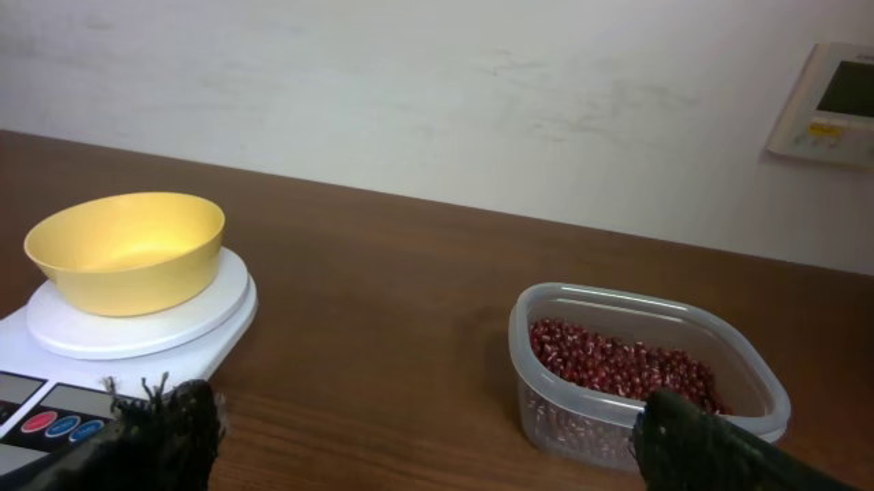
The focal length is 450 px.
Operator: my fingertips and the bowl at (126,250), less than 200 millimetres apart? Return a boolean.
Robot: False
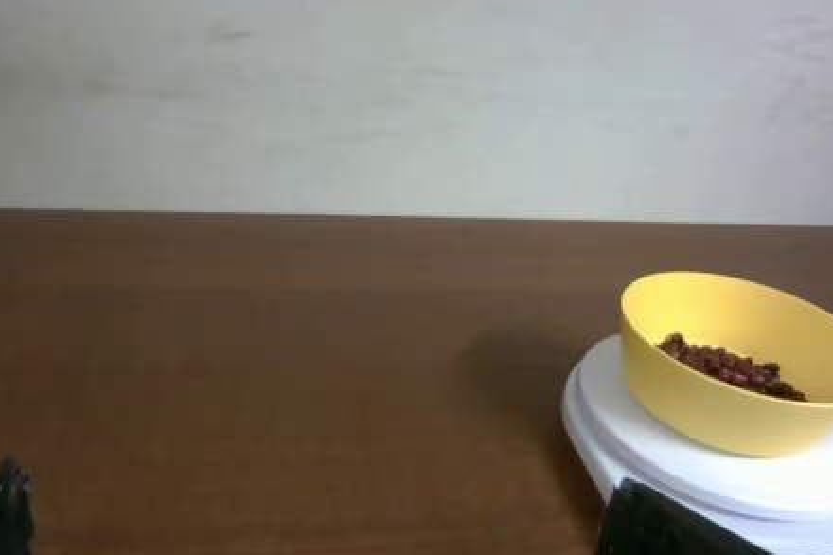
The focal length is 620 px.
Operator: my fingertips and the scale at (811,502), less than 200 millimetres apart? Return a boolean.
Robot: False
